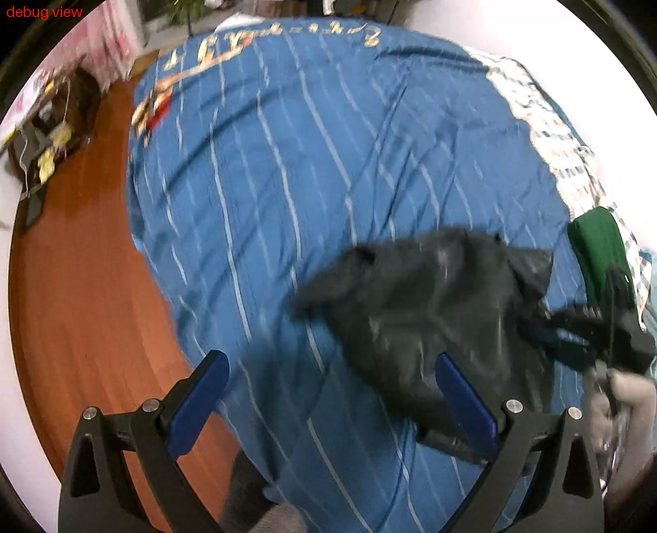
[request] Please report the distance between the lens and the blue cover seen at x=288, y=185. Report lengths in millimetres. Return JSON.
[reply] {"result_mm": 220}
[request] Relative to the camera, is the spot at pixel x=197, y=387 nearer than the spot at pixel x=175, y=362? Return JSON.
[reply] {"result": true}
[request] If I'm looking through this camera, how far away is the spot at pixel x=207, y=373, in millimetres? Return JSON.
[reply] {"result_mm": 83}
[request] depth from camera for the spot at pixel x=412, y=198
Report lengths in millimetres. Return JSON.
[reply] {"result_mm": 237}
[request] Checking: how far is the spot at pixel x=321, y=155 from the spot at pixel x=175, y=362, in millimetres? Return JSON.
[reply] {"result_mm": 627}
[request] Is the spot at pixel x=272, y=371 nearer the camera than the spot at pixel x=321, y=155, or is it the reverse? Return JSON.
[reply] {"result": "spot at pixel x=272, y=371"}
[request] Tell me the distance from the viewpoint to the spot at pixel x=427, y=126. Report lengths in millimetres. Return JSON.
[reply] {"result_mm": 278}
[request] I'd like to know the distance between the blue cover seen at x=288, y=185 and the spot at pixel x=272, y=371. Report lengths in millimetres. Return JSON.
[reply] {"result_mm": 162}
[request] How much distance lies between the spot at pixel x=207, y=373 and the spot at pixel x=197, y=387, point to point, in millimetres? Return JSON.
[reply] {"result_mm": 9}
